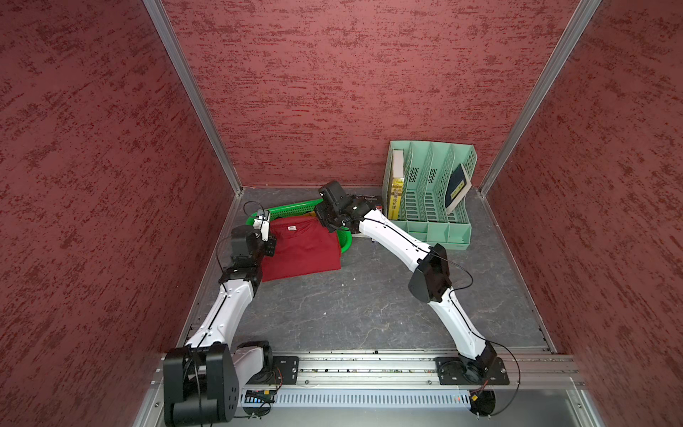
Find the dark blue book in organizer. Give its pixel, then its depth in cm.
(459, 184), 104.8 cm
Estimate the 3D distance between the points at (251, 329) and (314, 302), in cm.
21.2
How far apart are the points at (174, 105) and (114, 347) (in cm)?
69.4
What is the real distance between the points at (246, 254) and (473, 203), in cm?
101.4
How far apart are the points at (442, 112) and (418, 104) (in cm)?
10.3
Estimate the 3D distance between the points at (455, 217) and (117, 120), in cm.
116.4
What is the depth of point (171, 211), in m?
0.806
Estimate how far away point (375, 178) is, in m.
1.229
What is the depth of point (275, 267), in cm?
86.7
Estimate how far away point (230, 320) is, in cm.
48.9
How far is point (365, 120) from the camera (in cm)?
99.3
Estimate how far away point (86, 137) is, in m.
0.548
